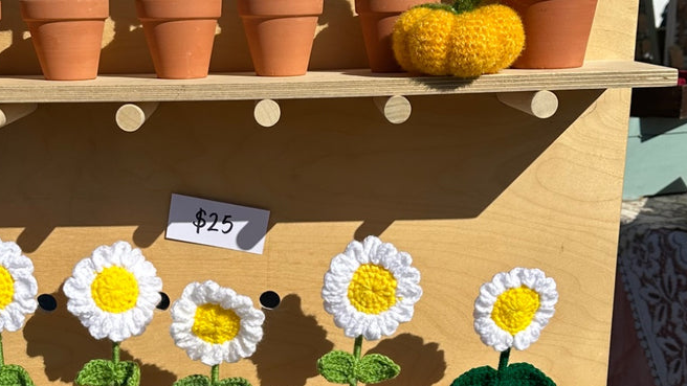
Measured along its longest side, the yellow crocheted pumpkin located at <460, 36> is about nine centimetres.
Seen from the camera, the wooden shelf located at <278, 86> lies at a depth of ninety-one centimetres.
The terracotta pot located at <555, 13> sits ninety-two centimetres from the camera.
